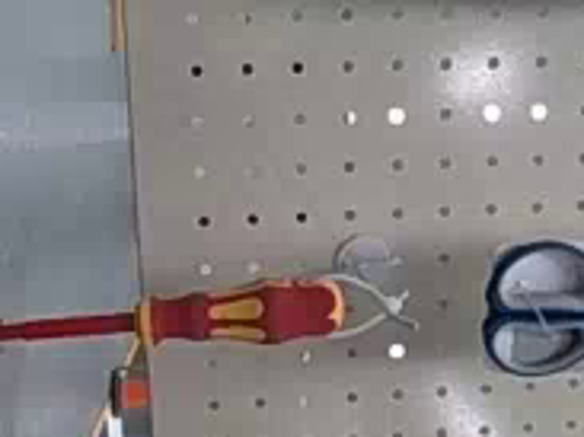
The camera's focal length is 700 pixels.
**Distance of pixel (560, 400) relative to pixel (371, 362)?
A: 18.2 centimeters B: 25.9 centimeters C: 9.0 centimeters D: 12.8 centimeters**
D

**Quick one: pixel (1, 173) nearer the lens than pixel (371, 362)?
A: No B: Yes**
A

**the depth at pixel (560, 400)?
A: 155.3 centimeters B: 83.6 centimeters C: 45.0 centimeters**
C

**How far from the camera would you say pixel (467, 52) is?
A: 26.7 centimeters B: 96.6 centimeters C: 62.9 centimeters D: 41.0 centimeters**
D

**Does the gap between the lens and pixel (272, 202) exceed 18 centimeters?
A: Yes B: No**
A

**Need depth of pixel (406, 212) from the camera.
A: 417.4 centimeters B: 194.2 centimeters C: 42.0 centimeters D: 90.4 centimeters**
C

